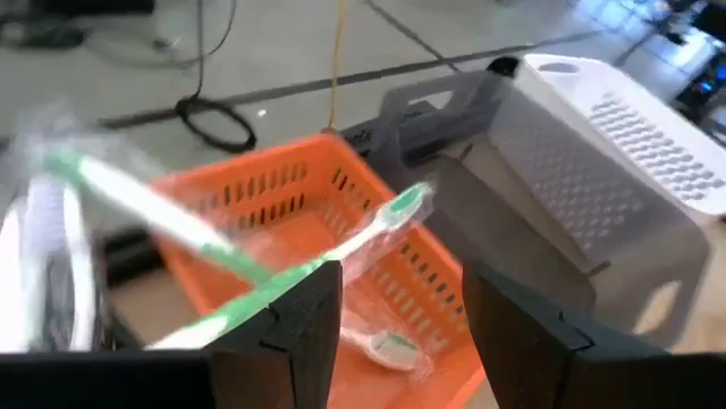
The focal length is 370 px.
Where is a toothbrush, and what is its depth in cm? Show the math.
Location: (72, 165)
Endpoints: (51, 152), (270, 274)
Size in the image = sqrt((270 - 51)**2 + (274 - 152)**2) = 251 px
True size ~ 8.9 cm
Depth = focal length * true size / size in the image = 370 * 8.9 / 251 = 13.1 cm
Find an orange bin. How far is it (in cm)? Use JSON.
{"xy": [298, 189], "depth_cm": 22.9}
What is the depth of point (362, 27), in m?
2.473
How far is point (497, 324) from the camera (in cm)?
8.3
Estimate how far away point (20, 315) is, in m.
0.115
